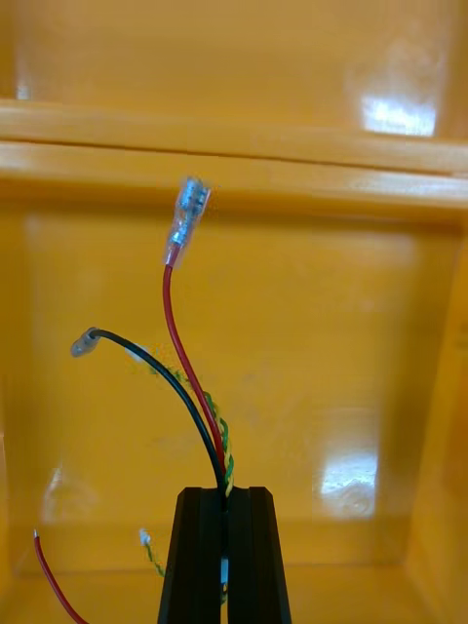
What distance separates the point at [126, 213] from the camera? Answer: 23.1 centimeters
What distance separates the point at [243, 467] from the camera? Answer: 27.6 centimeters
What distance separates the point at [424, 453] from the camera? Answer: 28.9 centimeters
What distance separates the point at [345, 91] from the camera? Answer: 22.8 centimeters
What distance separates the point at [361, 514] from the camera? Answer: 29.6 centimeters
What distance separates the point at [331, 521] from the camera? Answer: 29.4 centimeters
